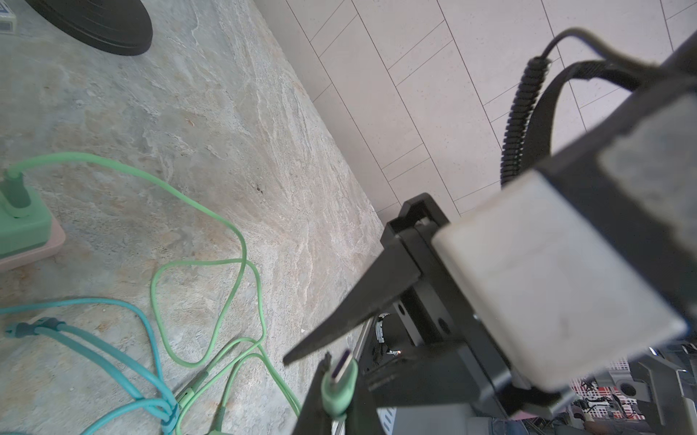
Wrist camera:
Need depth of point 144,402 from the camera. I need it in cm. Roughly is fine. Roughly 18 centimetres
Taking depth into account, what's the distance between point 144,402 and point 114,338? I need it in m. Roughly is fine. Roughly 0.06 metres
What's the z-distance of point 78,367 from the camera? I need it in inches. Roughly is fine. Roughly 7 inches
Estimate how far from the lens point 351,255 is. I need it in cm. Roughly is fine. Roughly 49 centimetres
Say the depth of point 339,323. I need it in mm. Roughly 121 millimetres
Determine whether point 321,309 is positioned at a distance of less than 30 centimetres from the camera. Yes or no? No
